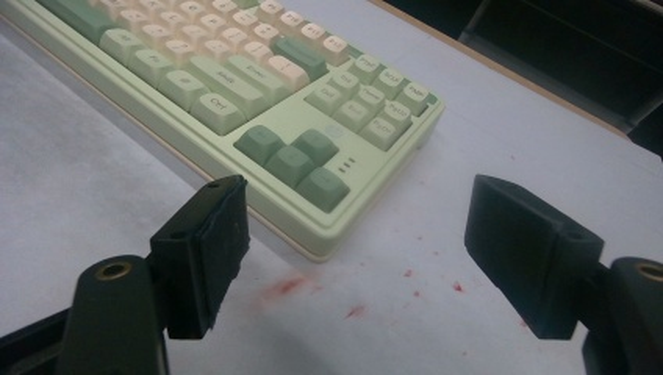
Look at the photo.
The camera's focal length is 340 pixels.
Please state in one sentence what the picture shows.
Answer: The picture shows a robotic gripper positioned in front of a light green keyboard on a pale, red-stained surface.
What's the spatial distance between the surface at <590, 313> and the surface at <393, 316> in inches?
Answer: about 3.7 in
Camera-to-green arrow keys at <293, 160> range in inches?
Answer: about 6.2 in
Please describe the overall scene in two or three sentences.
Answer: A green keyboard with green and cream keycaps rests on a pale surface marked with several small red stains. Two dark gripper fingers extend into the view from the lower left and lower right. A dark, shelf-like structure is visible in the upper right corner.
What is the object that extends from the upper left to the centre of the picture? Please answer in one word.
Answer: Keyboard
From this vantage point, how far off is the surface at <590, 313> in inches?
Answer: about 2.7 in
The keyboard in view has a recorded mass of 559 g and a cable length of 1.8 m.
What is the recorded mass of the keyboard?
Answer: The recorded mass of the keyboard is 559 g.
